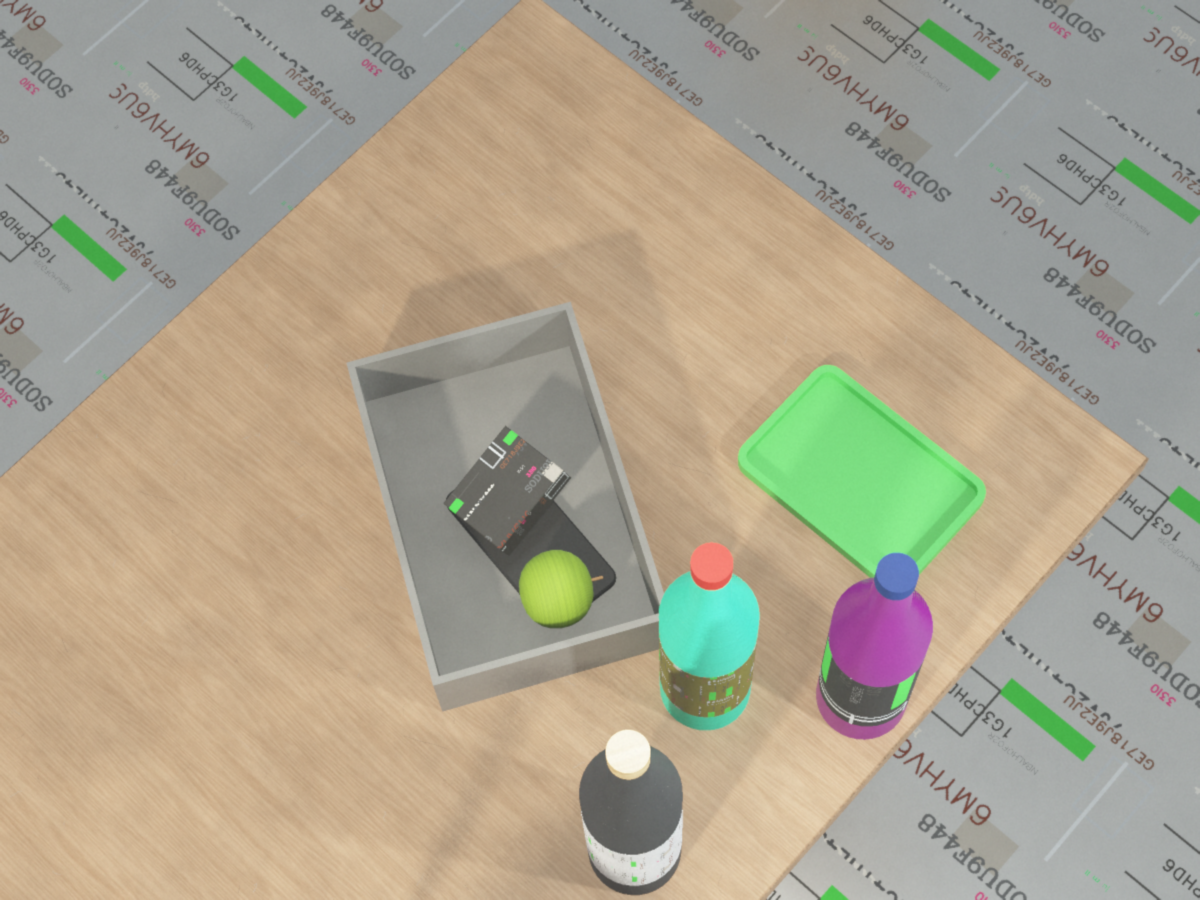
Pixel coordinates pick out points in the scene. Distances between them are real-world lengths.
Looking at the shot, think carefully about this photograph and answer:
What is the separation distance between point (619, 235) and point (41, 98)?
1444mm

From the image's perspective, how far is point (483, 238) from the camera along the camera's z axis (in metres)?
1.931

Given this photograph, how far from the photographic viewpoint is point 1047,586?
107.21 inches

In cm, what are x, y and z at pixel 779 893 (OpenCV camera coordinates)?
(22.0, 54.4, 257.8)

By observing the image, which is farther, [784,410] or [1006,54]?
[1006,54]

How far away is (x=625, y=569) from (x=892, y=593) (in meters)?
0.374

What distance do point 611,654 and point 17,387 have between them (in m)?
1.417

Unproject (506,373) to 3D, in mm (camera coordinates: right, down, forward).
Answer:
(-83, -68, 1872)

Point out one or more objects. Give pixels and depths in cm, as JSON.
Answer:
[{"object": "box", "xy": [507, 490], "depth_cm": 177.6}]

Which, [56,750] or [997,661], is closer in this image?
[56,750]

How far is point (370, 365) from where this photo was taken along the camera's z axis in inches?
71.07

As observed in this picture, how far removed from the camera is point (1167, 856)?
2581 mm

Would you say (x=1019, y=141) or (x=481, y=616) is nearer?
(x=481, y=616)

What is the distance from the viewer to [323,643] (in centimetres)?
178.1

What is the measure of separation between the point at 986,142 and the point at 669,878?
159.4 cm

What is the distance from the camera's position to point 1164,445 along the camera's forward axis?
279.6 centimetres

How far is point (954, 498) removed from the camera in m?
1.812

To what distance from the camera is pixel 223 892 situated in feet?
5.579
